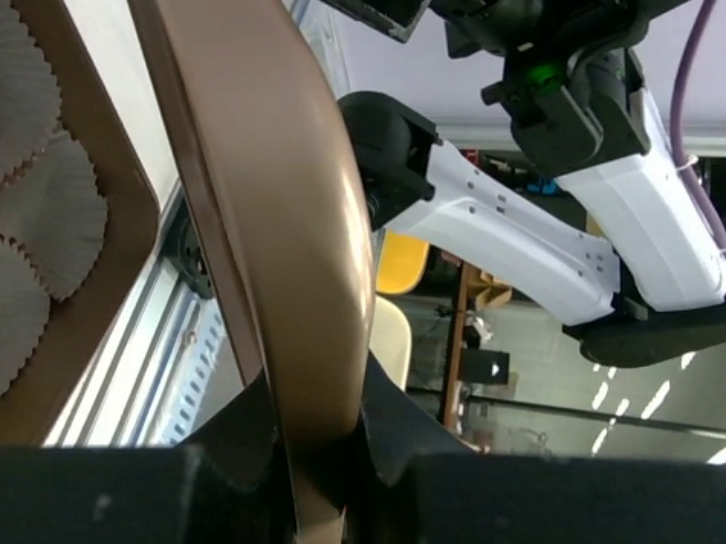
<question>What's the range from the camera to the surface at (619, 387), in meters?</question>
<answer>4.093 m</answer>
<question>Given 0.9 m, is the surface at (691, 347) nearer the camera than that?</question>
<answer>Yes</answer>
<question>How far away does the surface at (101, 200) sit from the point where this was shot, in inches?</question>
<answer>10.7 in</answer>
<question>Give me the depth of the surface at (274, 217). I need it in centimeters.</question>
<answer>6.7 cm</answer>
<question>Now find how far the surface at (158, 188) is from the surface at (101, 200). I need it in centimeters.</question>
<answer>10.7 cm</answer>
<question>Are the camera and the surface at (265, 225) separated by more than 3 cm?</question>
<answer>Yes</answer>
